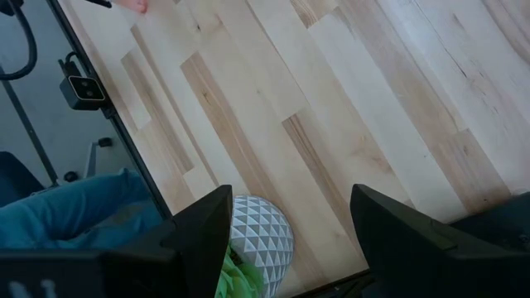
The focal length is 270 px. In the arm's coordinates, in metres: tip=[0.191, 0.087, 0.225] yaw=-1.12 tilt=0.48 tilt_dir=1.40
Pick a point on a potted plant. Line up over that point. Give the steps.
Potted plant: at (252, 249)
Where the gripper would land: (353, 151)
Gap right in the picture: about -0.080 m
Gap up in the picture: about -0.089 m
Picture right, in the arm's axes = (cos(yaw), sin(yaw)) = (cos(-1.12), sin(-1.12)) = (0.436, -0.900)
Picture up, in the arm's axes = (-sin(yaw), cos(yaw)) = (0.900, 0.436)
Move = gap right * picture right + gap up * picture up = -0.080 * (0.436, -0.900) + (-0.089) * (0.900, 0.436) = (-0.115, 0.033) m
Target = tip + move = (0.191, 0.087) + (-0.115, 0.033) = (0.076, 0.120) m
Length of the move = sqrt((-0.115)^2 + 0.033^2) = 0.120 m
Lined up already (within 0.02 m)? 0.120 >= 0.02, so no
